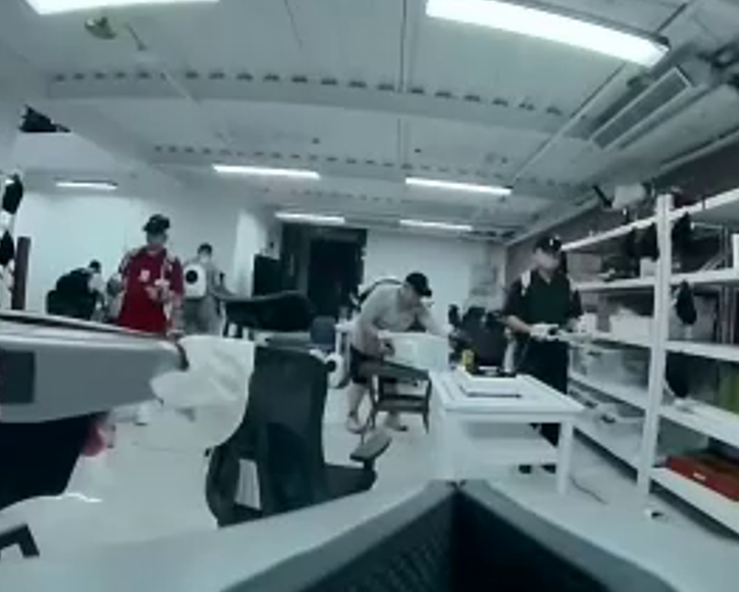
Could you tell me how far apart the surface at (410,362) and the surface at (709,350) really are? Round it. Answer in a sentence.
The vector from the surface at (410,362) to the surface at (709,350) has a length of 2.1 meters.
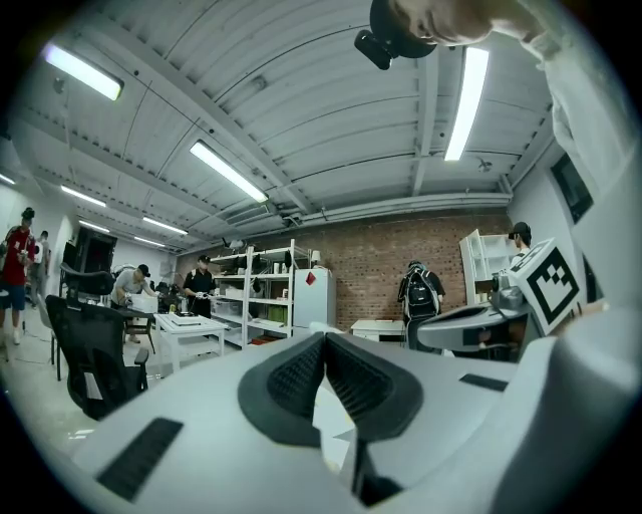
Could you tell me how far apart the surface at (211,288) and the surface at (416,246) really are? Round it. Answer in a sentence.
The vector from the surface at (211,288) to the surface at (416,246) has a length of 3.5 meters.
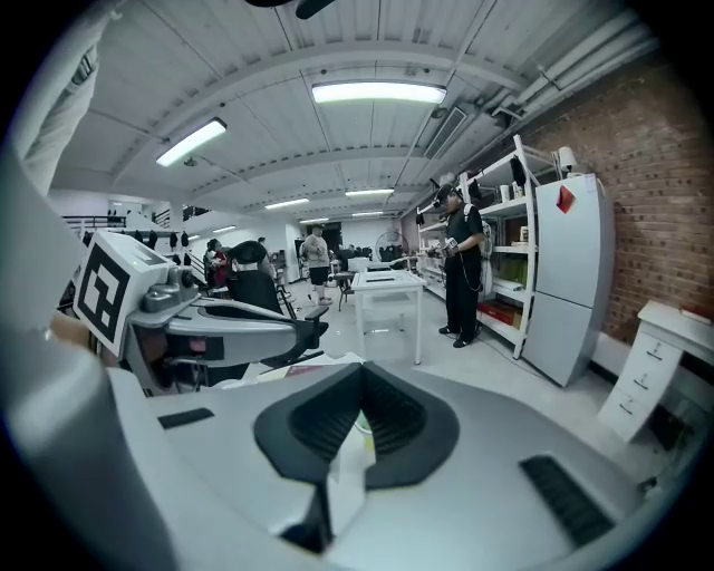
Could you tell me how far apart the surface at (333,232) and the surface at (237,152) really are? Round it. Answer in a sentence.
The vector from the surface at (333,232) to the surface at (237,152) has a length of 3.2 meters.
